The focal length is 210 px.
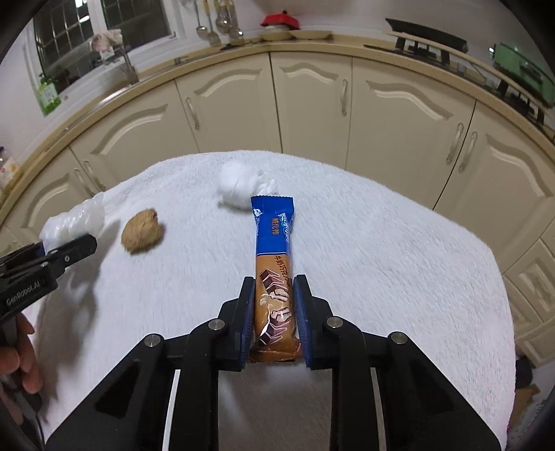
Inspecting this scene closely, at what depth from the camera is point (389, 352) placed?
60 mm

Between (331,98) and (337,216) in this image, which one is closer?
(337,216)

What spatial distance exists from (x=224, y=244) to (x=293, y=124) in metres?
0.94

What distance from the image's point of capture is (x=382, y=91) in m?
0.51

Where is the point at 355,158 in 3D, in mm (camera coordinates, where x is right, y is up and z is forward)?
(337, 284, 796)

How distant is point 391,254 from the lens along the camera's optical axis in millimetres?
129

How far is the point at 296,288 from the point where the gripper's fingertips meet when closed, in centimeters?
2.5

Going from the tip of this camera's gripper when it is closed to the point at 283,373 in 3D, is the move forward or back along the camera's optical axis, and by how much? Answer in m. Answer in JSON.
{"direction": "back", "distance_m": 0.033}

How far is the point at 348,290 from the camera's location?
0.397 ft

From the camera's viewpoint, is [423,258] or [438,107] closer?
[423,258]

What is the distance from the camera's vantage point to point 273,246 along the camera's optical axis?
129mm

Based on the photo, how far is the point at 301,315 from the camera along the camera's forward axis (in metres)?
0.09

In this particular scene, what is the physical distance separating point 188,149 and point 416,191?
0.89 m

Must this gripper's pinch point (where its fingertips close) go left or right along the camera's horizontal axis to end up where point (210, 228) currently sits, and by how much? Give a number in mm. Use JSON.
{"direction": "left", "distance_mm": 51}

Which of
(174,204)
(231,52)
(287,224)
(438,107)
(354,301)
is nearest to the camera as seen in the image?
(354,301)

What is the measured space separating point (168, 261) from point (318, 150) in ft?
3.01

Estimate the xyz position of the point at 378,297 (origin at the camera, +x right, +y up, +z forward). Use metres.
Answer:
(0.064, -0.042, 0.114)

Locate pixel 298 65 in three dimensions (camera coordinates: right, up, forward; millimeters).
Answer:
(99, 648, 665)

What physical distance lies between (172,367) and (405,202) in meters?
0.19

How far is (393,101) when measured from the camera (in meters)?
0.51

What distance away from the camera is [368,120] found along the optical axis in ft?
2.07

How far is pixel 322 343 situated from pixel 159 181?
23.2 centimetres

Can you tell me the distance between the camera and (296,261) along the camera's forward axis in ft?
0.46

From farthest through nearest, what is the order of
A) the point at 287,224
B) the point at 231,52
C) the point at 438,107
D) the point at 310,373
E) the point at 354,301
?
the point at 231,52
the point at 438,107
the point at 287,224
the point at 354,301
the point at 310,373

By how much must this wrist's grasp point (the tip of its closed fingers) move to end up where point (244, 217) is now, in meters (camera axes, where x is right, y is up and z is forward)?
(-0.024, 0.045, 0.038)

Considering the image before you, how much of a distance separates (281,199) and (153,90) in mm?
722
